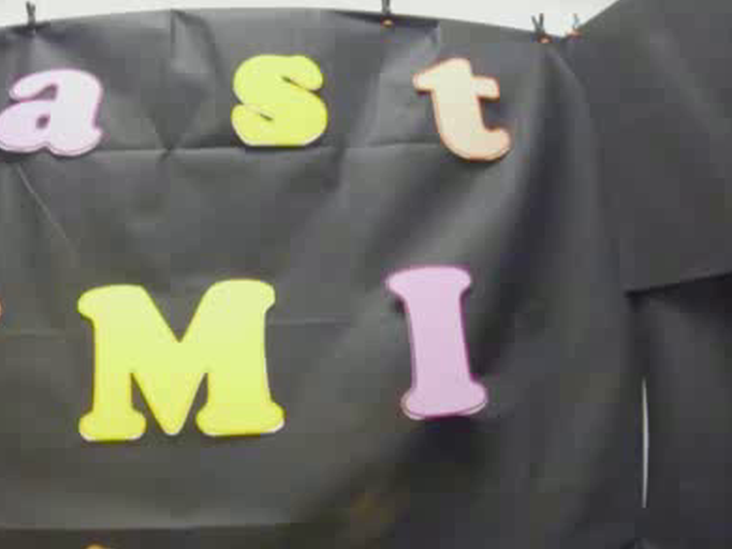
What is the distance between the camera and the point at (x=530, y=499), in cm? 104.1 cm
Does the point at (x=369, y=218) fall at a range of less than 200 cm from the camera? Yes
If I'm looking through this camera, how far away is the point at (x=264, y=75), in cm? 124.4 cm
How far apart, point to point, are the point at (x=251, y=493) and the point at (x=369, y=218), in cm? 61.1 cm
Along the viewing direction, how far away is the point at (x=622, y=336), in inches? 46.8 in
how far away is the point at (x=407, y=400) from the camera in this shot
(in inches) 40.9 in
